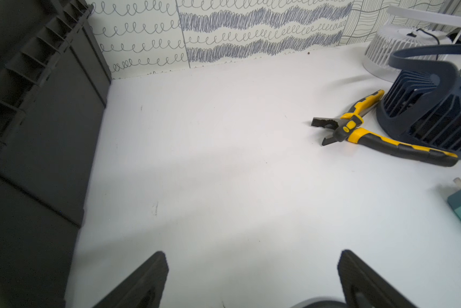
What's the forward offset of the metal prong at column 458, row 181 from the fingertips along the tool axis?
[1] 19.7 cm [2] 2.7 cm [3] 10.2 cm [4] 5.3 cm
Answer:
3
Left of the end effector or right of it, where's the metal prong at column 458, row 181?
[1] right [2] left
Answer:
1
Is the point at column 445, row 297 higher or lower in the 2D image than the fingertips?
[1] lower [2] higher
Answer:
1
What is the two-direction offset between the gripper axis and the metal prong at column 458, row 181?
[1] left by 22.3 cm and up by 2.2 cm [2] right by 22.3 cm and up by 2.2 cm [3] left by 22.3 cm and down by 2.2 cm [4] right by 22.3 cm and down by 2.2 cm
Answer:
4
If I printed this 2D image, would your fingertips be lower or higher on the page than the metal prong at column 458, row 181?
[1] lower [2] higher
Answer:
1
